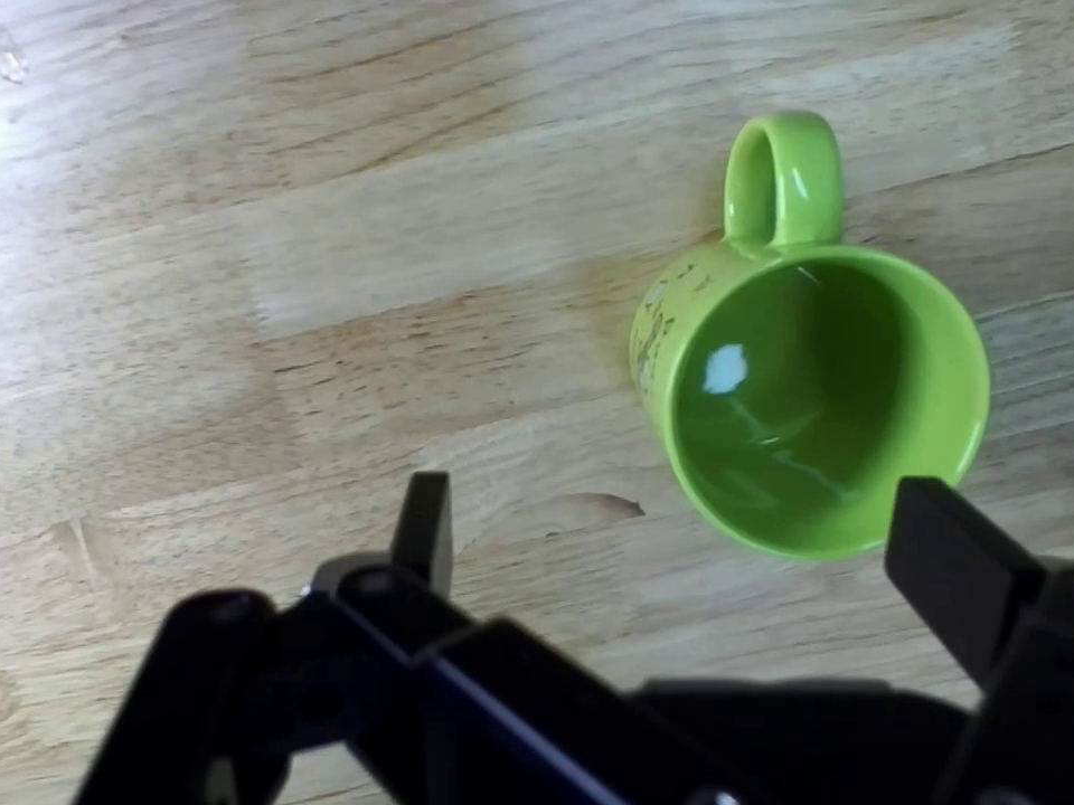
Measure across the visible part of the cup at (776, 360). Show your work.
Real size ≈ 7.6 cm
Endpoints: (663, 445), (910, 262)
Size in pixels = √((910 − 663)² + (445 − 262)²) = 307 px
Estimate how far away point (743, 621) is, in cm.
33.7
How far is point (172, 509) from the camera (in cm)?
33.1
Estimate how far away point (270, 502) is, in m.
0.329
